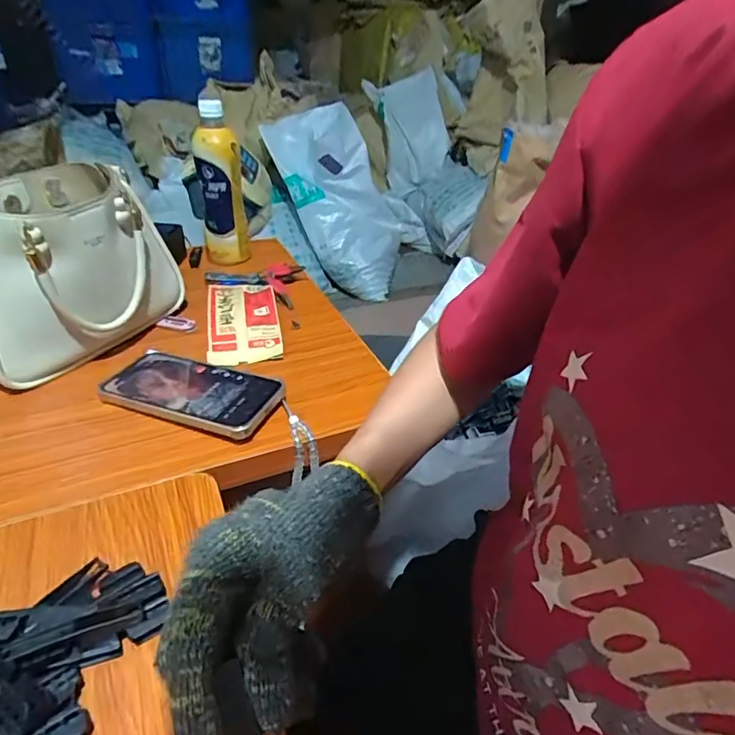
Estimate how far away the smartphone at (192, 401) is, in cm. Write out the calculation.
Edges: (112, 376), (271, 413)
Physical span across the line of sight ~ 16.0 cm
Span in pixels = sqrt((271 - 112)**2 + (413 - 376)**2) = 163 px
Focal length ~ 500 px
Depth = focal length * physical span / span in pixels = 500 * 16.0 / 163 = 49.1 cm
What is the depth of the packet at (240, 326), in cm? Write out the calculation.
Edges: (245, 285), (245, 364)
Physical span across the line of sight ~ 9.6 cm
Span in pixels = 364 - 285 = 79 px
Depth = focal length * physical span / span in pixels = 500 * 9.6 / 79 = 60.8 cm
